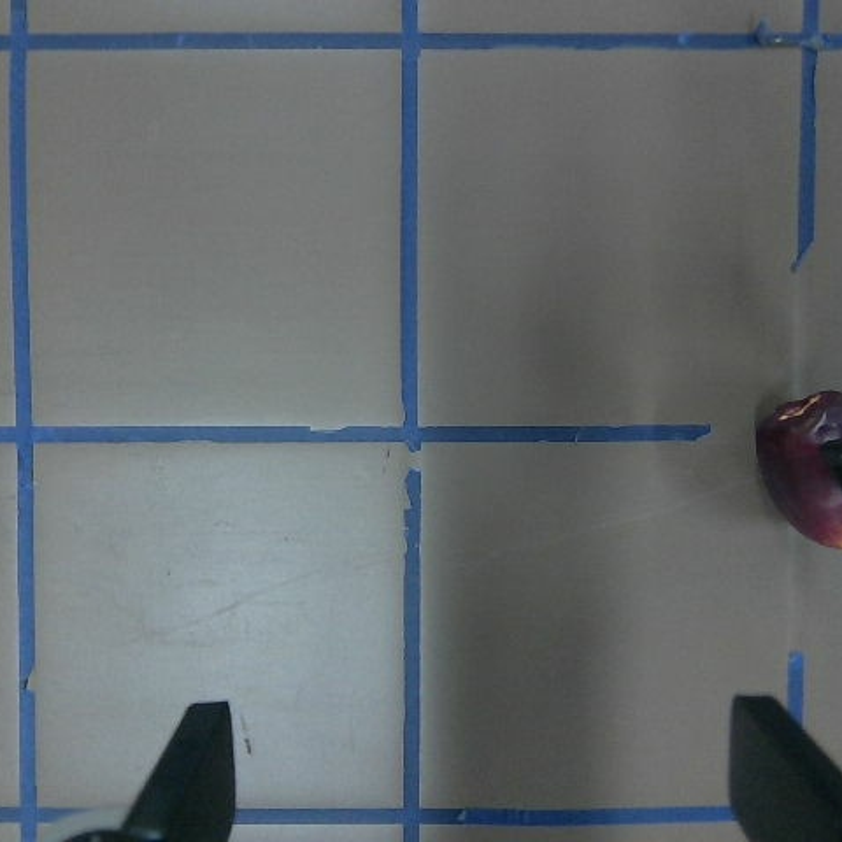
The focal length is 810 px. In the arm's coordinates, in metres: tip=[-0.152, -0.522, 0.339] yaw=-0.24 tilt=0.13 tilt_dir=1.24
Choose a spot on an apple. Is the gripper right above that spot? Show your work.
Apple: pixel (800, 481)
Going straight down, the gripper lands at: (432, 525)
Offset right in the image: about 0.203 m
Offset up in the image: about 0.027 m
Image right, in the arm's axes = (cos(yaw), sin(yaw)) = (cos(-0.24), sin(-0.24)) = (0.971, -0.238)
Image up, in the arm's axes = (-sin(yaw), cos(yaw)) = (0.238, 0.971)
Move = offset right * image right + offset up * image up = 0.203 * (0.971, -0.238) + 0.027 * (0.238, 0.971) = (0.204, -0.022) m
Target = tip + move = (-0.152, -0.522) + (0.204, -0.022) = (0.052, -0.544) m
Length of the move = sqrt(0.204^2 + (-0.022)^2) = 0.205 m
Lined up (within 0.02 m)? 0.205 >= 0.02, so no
